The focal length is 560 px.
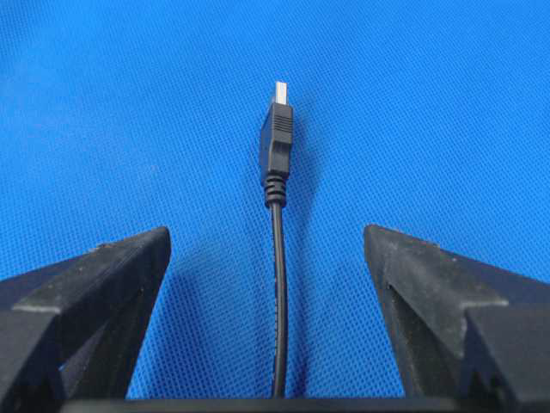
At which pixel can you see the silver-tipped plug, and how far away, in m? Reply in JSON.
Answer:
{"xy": [278, 142], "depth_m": 0.178}

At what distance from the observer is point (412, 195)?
18.4 cm

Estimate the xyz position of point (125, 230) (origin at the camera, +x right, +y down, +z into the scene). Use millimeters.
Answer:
(-48, 5, 185)

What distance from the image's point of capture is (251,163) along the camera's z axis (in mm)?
196

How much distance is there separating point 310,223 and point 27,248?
0.305 ft

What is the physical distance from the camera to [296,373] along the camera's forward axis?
0.161 metres

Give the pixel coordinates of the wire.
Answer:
(279, 283)

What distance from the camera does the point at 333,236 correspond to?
0.592 feet

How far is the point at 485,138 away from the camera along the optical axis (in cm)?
19.4

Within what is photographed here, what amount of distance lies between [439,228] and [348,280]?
34mm

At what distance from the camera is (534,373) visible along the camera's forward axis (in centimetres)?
7.8

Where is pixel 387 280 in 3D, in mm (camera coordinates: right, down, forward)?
(28, 16, 136)

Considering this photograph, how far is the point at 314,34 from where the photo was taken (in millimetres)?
224

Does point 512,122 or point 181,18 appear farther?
point 181,18

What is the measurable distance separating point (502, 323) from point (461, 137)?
121mm

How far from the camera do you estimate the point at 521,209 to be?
0.588ft

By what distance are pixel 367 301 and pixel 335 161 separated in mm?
51

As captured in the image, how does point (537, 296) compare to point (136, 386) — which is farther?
point (136, 386)

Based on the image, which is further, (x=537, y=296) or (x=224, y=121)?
(x=224, y=121)
